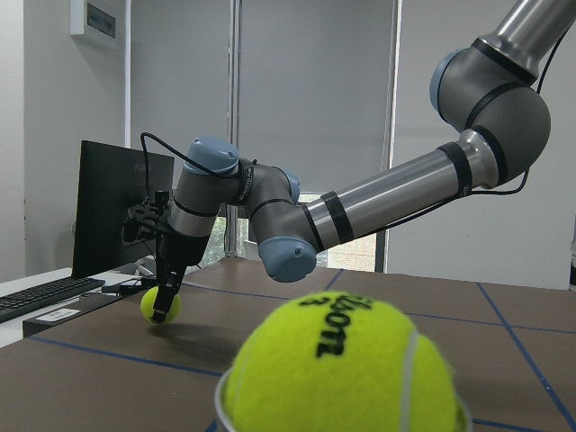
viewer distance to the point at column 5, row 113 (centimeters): 207
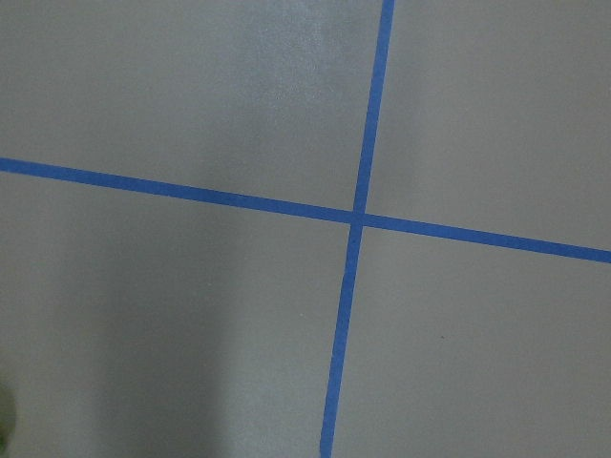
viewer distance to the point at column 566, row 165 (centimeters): 37
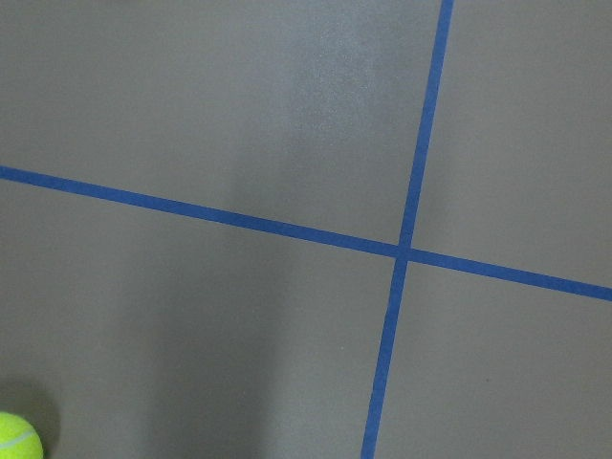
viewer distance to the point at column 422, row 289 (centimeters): 35
